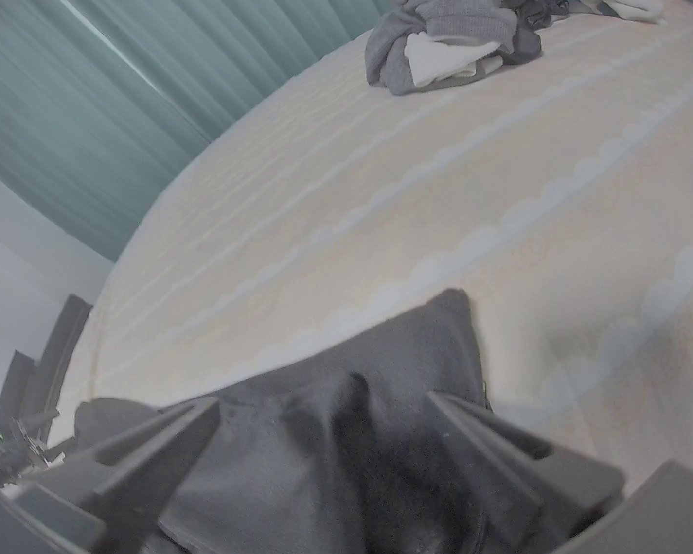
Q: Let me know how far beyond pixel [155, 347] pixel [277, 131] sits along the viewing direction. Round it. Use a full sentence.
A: How much farther pixel [277, 131] is than pixel [155, 347] from the camera: 19 cm.
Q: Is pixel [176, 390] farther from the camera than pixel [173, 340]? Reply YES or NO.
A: NO
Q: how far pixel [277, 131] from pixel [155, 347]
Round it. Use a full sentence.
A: Between pixel [277, 131] and pixel [155, 347], the distance is 43 cm.
